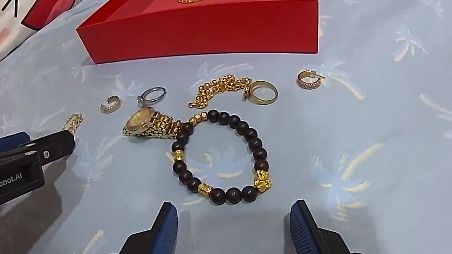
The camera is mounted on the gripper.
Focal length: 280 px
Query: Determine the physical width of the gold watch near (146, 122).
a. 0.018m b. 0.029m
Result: a
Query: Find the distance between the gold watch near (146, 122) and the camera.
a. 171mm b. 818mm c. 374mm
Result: a
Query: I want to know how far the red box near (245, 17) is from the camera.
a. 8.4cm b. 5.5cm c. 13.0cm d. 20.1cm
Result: d
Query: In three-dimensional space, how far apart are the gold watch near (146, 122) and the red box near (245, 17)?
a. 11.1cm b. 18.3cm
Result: a
